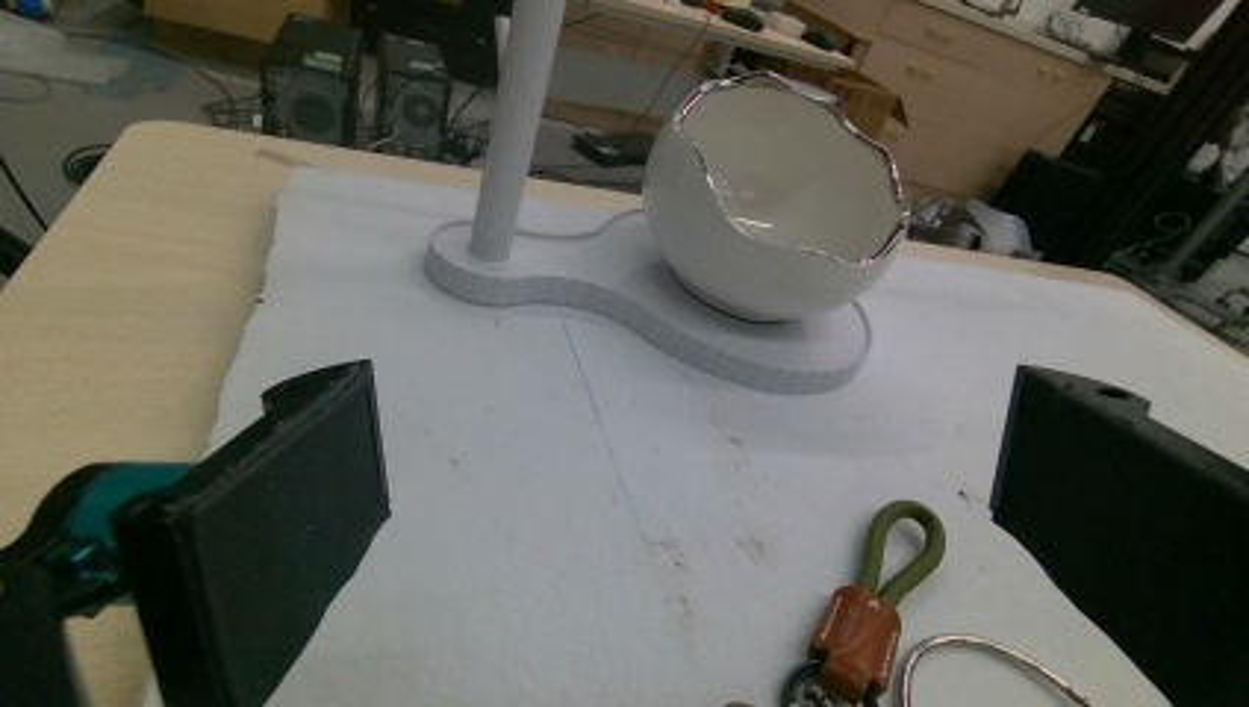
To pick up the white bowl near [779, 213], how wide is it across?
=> The white bowl near [779, 213] is roughly 12.6 centimetres across.
